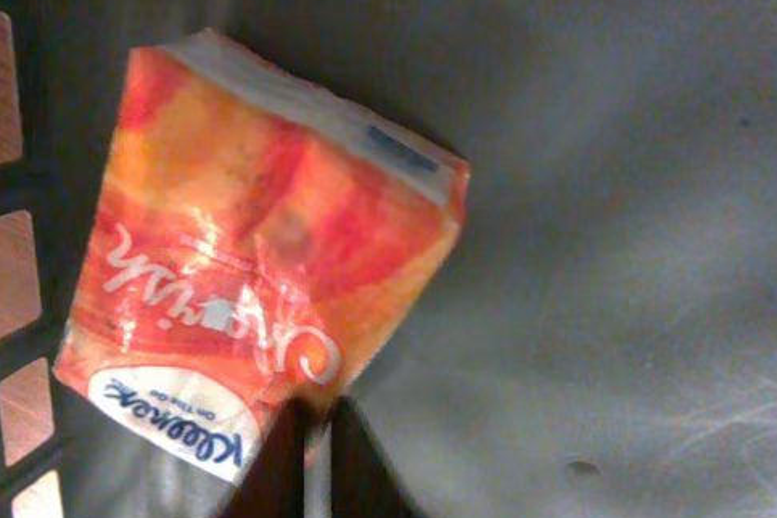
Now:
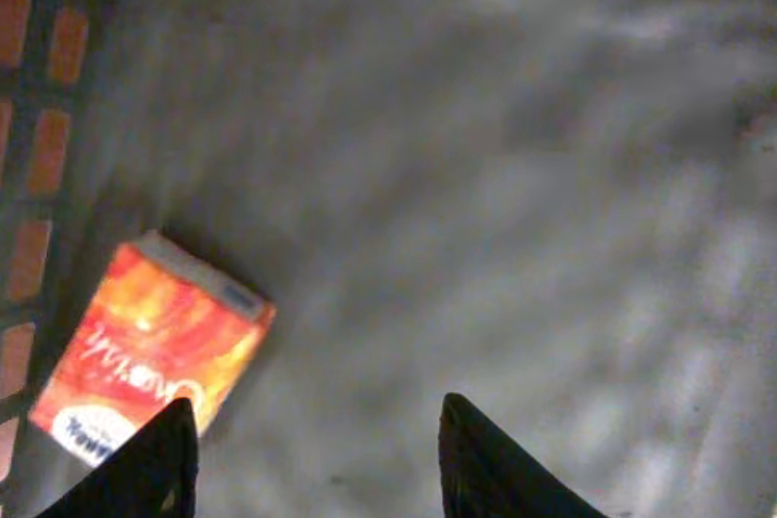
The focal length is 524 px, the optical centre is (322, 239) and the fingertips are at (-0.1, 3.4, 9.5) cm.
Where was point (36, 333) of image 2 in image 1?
[36, 228]
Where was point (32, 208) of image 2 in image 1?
out of view
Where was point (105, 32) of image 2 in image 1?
out of view
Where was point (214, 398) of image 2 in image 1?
[361, 356]
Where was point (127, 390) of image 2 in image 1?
[202, 338]
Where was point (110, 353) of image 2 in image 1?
[154, 280]
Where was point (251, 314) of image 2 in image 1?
[437, 190]
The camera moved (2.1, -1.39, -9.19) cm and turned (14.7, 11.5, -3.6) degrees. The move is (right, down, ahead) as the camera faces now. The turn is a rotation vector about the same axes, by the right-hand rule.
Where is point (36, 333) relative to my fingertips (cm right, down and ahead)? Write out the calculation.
Same point in image 1: (36, 228)
Lens distortion: small
Without the rotation = (36, 228) rotated by (-14.7, -11.5, 3.6) degrees = (-133, 349)
Parallax in x = -133 − 36 = -169 px
Pixels from centre = -133 − 322 = -455 px
Depth = (focal length × move right − pixels from centre × move ahead) / parallax = (524 × 2.1 − (-455) × (-9.19)) / (-169) = (1100.4 − 4181.45) / (-169) = -3081.05 / (-169) = 18.2 cm
Right of the camera = (x − centre x) × depth / focal length = (36 − 322) × 18.2 / 524 = -9.9 cm
Down from the camera = (y − centre y) × depth / focal length = (333 − 239) × 18.2 / 524 = 3.3 cm
Offset = (right, down, depth) − fingertips = (-9.9, 3.3, 18.2) − (-0.1, 3.4, 9.5) = (-9.8, -0.1, 8.7) cm
Between the fingers? no
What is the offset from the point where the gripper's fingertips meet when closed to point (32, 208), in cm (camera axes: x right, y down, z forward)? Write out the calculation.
Same point in image 1: out of view, so can't triangulate
Estimated depth ≈ 16.5 cm
Right of the camera = (x − centre x) × depth / focal length = (32 − 322) × 16.5 / 524 = -9.1 cm
Down from the camera = (y − centre y) × depth / focal length = (208 − 239) × 16.5 / 524 = -1.0 cm
Offset = (right, down, depth) − fingertips = (-9.1, -1.0, 16.5) − (-0.1, 3.4, 9.5) = (-9.0, -4.4, 7.0) cm
Between the fingers? no
